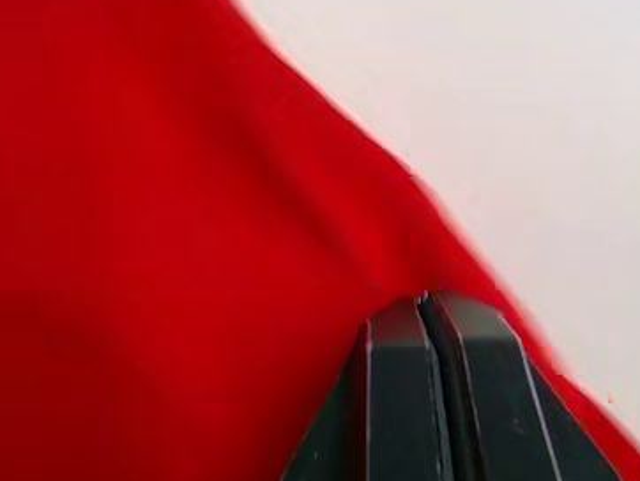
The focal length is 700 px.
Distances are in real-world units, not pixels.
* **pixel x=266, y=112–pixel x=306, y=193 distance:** 17 mm
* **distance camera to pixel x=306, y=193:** 106 mm
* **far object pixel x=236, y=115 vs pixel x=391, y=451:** Pixel x=236, y=115
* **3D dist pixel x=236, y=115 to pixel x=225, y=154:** 8 mm
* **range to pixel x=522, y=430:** 61 mm
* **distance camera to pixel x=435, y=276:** 103 mm
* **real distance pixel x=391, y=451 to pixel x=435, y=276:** 47 mm
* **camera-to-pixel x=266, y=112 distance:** 113 mm
